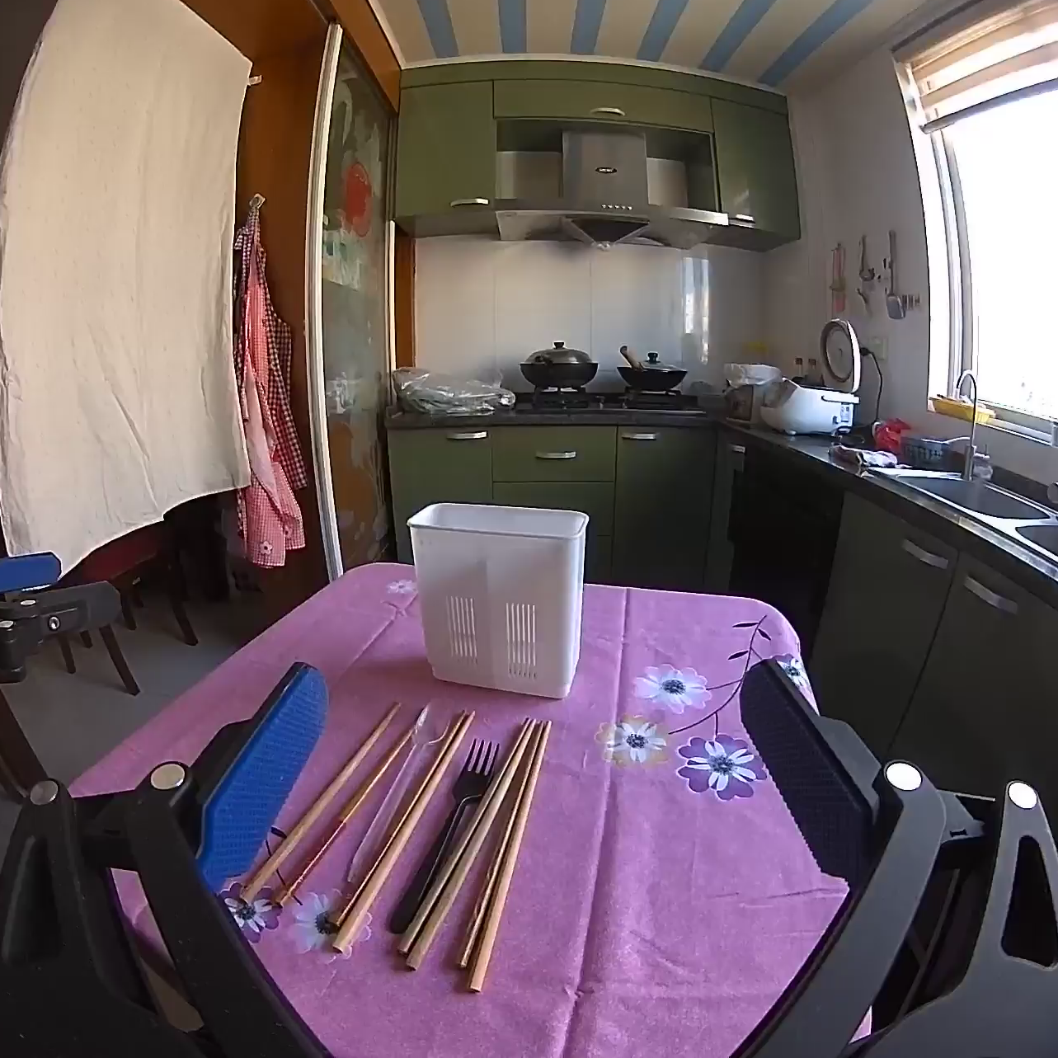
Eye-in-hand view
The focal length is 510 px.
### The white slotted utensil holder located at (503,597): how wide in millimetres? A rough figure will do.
Around 144 mm across.

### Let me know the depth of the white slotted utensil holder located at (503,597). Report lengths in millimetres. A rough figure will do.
Looks like 412 mm.

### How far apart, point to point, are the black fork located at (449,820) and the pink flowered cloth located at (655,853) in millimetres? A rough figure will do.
Straight line: 140 mm.

